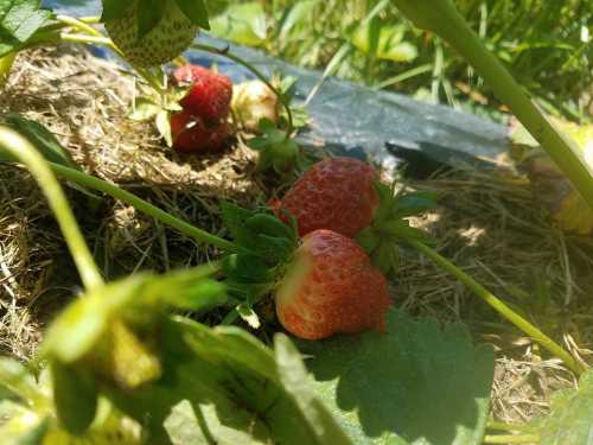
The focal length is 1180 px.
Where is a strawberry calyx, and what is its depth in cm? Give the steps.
Pixel: (255, 256)
Opposite edges: (247, 322), (262, 209)
Size in the image = sqrt((262 - 247)^2 + (322 - 209)^2) = 114 px
Actual size ≈ 3.5 cm
Distance = focal length * actual size / size in the image = 1180 * 3.5 / 114 = 36.2 cm
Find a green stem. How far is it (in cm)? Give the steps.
Pixel: (142, 205)
Opposite edges: (50, 163), (235, 250)
Size in the image = sqrt((235 - 50)^2 + (250 - 163)^2) = 204 px
Actual size ≈ 6.2 cm
Distance = focal length * actual size / size in the image = 1180 * 6.2 / 204 = 35.9 cm
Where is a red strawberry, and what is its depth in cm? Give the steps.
Pixel: (331, 288)
Opposite edges: (276, 290), (387, 288)
Size in the image = sqrt((387 - 276)^2 + (290 - 288)^2) = 111 px
Actual size ≈ 3.5 cm
Distance = focal length * actual size / size in the image = 1180 * 3.5 / 111 = 37.2 cm
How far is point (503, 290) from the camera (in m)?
0.46
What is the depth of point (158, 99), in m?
0.47
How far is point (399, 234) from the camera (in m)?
0.39
